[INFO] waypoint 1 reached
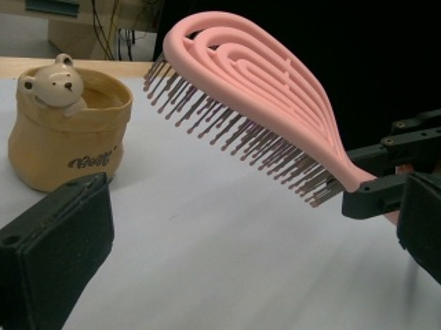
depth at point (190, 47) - 0.124 m
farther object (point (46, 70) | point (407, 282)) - point (407, 282)
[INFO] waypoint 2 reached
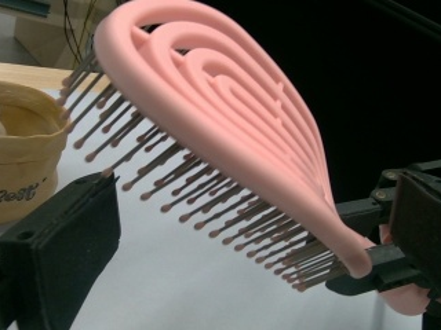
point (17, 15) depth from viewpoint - 1.236 m
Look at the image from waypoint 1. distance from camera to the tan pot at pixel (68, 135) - 0.206 m
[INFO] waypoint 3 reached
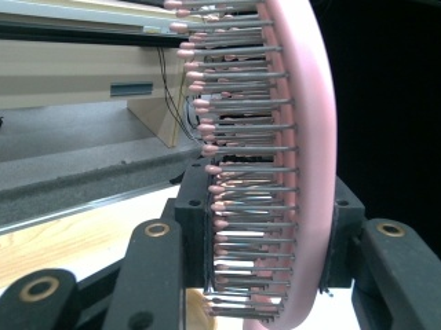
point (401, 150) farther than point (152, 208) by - 0.577 m
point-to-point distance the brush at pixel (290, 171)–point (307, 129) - 0.012 m
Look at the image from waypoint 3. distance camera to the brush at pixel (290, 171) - 0.075 m
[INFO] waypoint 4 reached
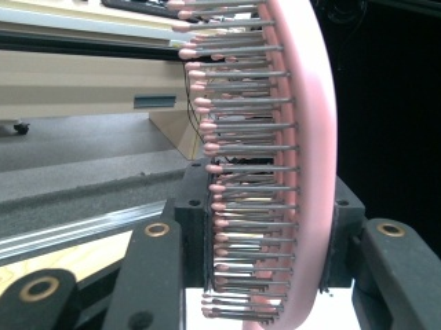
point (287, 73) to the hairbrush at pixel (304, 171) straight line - 0.024 m
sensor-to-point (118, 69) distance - 1.273 m
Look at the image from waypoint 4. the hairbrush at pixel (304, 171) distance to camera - 0.072 m
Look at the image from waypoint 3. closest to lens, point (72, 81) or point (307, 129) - point (307, 129)
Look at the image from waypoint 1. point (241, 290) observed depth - 0.230 m
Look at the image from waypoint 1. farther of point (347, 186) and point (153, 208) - point (153, 208)
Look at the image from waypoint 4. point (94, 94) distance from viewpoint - 1.280 m
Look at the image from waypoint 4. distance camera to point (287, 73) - 0.070 m
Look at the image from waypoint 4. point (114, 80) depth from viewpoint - 1.292 m
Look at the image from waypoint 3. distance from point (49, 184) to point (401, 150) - 1.450 m
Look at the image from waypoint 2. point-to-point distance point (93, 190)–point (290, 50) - 1.213 m
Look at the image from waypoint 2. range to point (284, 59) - 1.179 m
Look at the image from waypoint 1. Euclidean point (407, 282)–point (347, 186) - 0.240 m
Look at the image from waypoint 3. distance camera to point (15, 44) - 1.079 m
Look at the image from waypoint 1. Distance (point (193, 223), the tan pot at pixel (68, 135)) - 0.125 m
